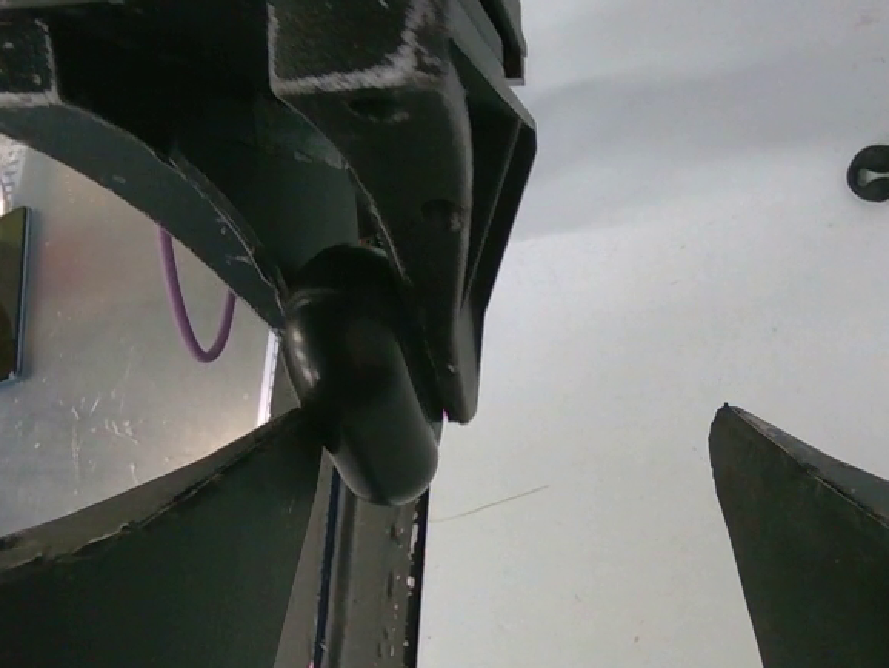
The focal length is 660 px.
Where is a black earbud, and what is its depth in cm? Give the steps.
Position in the image: (879, 157)
Endpoints: (874, 145), (874, 200)
Apparent size = 200 - 145 = 55 px
Real size: about 2.6 cm
Depth = focal length * real size / apparent size = 660 * 2.6 / 55 = 31.2 cm
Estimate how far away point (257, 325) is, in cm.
45.6
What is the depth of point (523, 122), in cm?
15.7
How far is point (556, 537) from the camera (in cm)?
34.6
